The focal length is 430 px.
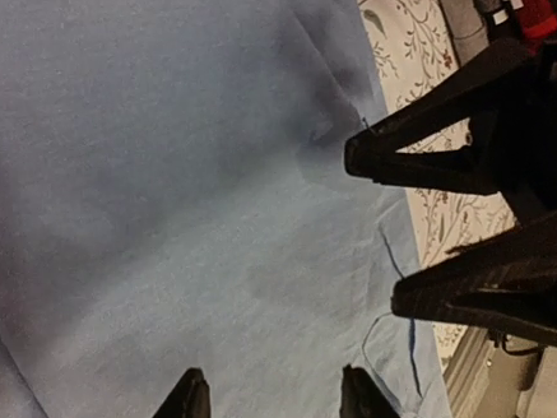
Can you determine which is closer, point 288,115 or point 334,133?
point 288,115

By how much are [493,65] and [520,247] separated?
74 mm

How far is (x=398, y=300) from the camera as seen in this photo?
0.359 ft

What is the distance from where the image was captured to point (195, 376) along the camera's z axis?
0.090 meters

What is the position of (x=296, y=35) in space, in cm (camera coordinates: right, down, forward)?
(0.8, -7.2, 17.1)

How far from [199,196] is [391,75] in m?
0.178

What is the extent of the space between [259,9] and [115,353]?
0.130m

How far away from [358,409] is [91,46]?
11.1cm

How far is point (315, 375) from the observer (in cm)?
19.9

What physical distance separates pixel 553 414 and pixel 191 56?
869 mm

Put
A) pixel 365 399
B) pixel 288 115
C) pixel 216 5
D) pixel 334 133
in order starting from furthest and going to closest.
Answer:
1. pixel 334 133
2. pixel 288 115
3. pixel 216 5
4. pixel 365 399

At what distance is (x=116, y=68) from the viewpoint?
0.113 metres

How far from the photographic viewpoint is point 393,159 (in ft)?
0.500

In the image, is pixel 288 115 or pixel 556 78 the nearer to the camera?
pixel 556 78

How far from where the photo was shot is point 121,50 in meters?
0.113

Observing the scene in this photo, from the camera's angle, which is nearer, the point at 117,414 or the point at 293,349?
the point at 117,414

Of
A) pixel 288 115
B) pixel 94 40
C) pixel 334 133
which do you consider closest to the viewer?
pixel 94 40

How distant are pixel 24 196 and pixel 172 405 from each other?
0.063 m

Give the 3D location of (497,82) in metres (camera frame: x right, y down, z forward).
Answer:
(0.077, -0.043, 0.134)

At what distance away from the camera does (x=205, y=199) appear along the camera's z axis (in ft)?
0.472

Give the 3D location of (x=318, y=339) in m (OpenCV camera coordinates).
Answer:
(0.019, 0.062, 0.200)

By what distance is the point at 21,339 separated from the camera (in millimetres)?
101

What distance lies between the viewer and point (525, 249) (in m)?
0.096
